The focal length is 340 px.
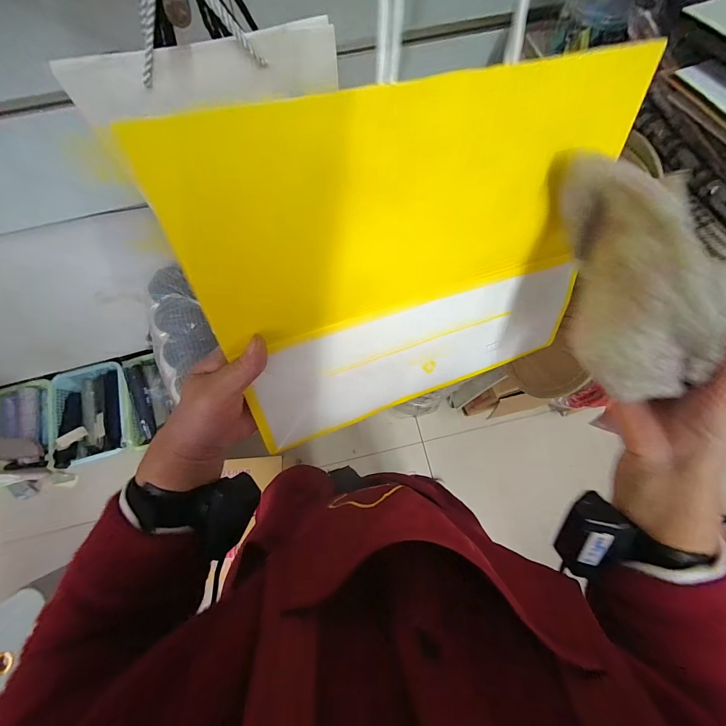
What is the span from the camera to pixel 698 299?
204 millimetres

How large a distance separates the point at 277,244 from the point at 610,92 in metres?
0.240

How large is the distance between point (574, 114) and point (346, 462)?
119.9 centimetres

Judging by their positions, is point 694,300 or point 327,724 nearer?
point 327,724

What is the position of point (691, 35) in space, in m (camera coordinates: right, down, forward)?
(0.340, -0.339, 0.355)

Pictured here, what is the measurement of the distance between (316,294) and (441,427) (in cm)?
116.5

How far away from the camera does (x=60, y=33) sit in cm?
45.2

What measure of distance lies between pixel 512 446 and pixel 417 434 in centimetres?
37.7

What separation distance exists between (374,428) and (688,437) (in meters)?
1.089

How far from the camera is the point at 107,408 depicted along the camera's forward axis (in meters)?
1.304

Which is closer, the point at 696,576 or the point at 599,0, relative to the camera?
the point at 696,576

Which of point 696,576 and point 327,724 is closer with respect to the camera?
point 327,724

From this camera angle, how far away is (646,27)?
1.339 ft

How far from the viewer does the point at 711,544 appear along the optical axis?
242 millimetres

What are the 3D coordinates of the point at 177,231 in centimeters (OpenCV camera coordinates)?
(-9.2, -6.5, 17.1)

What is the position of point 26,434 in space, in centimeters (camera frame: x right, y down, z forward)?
(-120.3, 25.4, 122.5)

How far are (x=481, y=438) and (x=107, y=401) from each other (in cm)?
146.9

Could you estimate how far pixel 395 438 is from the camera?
1316 mm

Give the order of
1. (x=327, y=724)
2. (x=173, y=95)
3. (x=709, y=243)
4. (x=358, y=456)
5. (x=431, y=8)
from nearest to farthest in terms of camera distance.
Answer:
(x=327, y=724), (x=173, y=95), (x=709, y=243), (x=431, y=8), (x=358, y=456)

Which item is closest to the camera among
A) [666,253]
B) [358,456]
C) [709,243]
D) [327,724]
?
[327,724]

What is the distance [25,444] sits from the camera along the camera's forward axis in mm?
1133

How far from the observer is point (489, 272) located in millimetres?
291

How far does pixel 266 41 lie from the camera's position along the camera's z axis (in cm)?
27.5
